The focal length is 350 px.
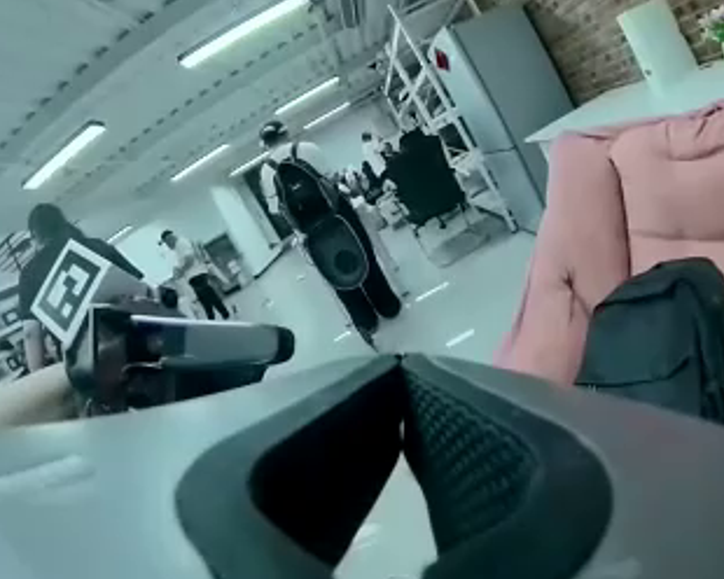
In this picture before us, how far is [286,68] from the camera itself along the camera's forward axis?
3391 mm

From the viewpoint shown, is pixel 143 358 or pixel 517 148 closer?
pixel 143 358

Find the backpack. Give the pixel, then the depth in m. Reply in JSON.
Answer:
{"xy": [692, 346], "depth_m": 0.306}

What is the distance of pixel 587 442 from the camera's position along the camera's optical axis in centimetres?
6.6

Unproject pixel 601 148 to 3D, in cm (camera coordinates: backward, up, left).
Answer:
(-54.6, 24.7, -46.1)

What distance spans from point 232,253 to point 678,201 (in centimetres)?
413.3

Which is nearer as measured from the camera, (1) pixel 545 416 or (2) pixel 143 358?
(1) pixel 545 416

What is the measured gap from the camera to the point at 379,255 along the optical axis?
8.599 feet

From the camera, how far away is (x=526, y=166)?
1837 mm

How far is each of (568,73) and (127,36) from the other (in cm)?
328.3

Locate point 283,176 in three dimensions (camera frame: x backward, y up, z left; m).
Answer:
(-2.263, 0.738, 0.539)

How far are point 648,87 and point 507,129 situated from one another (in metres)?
0.84

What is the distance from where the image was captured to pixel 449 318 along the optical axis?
2.13m

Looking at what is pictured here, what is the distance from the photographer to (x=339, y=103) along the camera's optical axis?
3.72m

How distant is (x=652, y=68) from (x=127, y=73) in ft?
11.56

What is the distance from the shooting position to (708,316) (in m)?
0.29

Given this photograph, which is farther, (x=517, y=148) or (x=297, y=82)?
(x=297, y=82)

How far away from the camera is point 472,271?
8.008 ft
